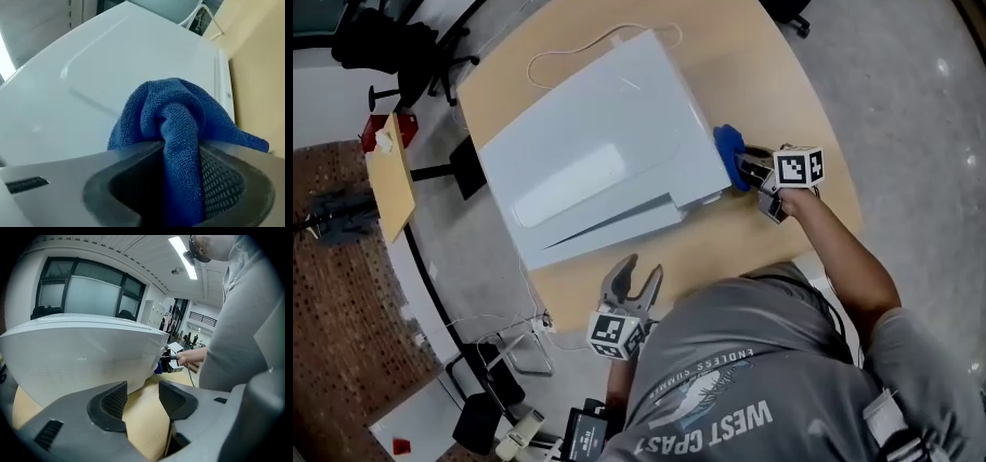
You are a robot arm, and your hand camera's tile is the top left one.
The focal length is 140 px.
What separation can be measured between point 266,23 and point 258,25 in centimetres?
2.7

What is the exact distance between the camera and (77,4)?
2.109 m

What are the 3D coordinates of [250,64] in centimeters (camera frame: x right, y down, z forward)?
(17.1, -7.0, 17.4)

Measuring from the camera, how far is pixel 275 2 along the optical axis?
116 mm

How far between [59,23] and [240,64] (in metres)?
3.067

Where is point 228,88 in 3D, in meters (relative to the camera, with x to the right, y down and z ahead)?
(0.133, -0.033, 0.195)

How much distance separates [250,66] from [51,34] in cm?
307.3

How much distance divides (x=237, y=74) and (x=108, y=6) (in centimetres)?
308.6

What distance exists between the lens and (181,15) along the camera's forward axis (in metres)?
1.975

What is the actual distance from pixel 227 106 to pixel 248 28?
0.609ft

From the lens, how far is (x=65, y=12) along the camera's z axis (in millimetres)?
2175

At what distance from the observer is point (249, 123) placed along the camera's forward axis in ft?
0.512

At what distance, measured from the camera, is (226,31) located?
0.323 m

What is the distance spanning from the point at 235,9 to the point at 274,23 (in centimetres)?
25.9

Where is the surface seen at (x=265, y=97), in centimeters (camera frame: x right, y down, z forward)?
(14.7, -1.0, 13.4)

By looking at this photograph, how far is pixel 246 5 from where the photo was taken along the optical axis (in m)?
0.218

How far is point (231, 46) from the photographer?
0.260m

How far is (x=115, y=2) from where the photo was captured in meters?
2.137
